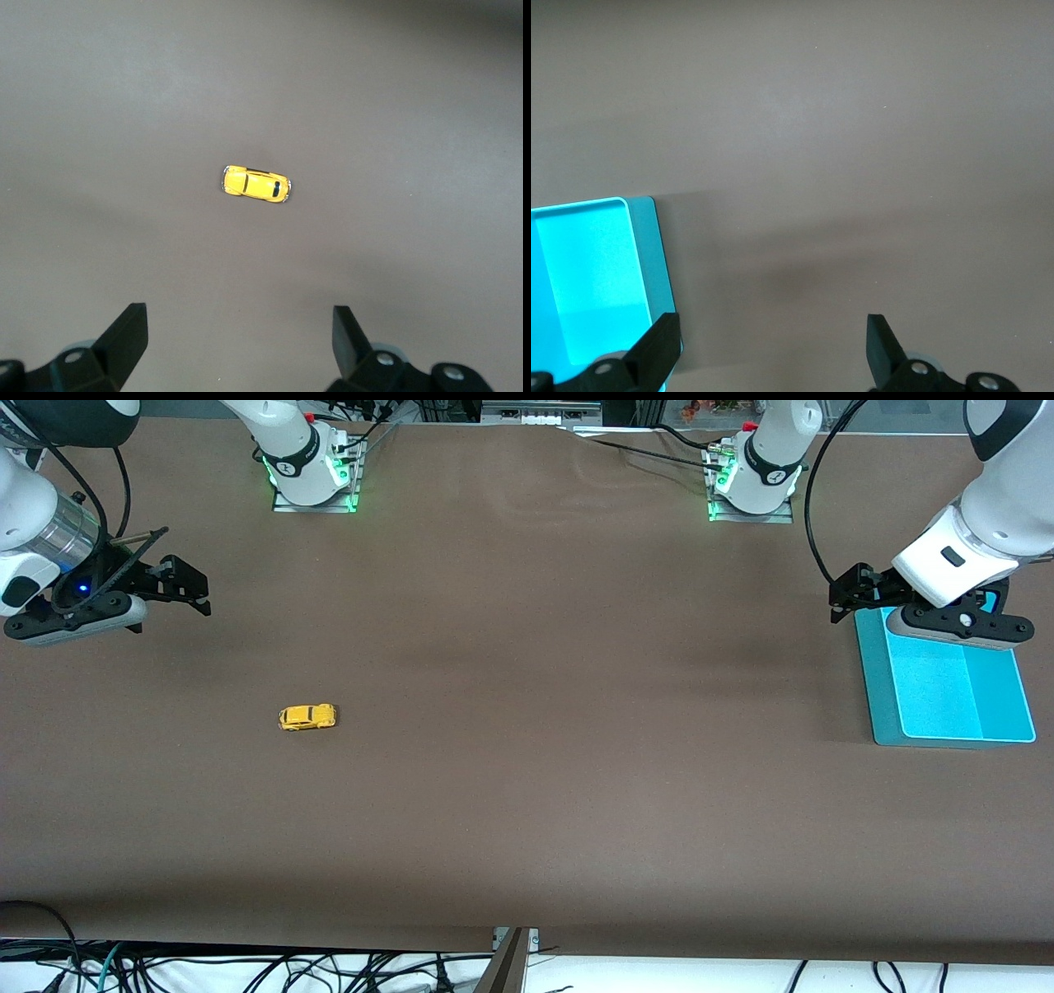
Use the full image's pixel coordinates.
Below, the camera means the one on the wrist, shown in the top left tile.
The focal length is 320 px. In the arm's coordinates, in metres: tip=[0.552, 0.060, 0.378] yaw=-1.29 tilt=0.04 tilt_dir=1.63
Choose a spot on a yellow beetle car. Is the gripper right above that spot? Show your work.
Yellow beetle car: pixel (255, 184)
Going straight down, the gripper lands at: (263, 208)
Gap right in the picture ~ -0.012 m
Gap up in the picture ~ 0.044 m
Picture right, in the arm's axes = (cos(yaw), sin(yaw)) = (cos(-1.29), sin(-1.29)) = (0.277, -0.961)
Picture up, in the arm's axes = (-sin(yaw), cos(yaw)) = (0.961, 0.277)
Move = gap right * picture right + gap up * picture up = -0.012 * (0.277, -0.961) + 0.044 * (0.961, 0.277) = (0.039, 0.024) m
Target = tip + move = (0.552, 0.060) + (0.039, 0.024) = (0.591, 0.084) m
Length of the move = sqrt(0.039**2 + 0.024**2) = 0.046 m
Lined up (within 0.02 m)? 0.046 >= 0.02, so no
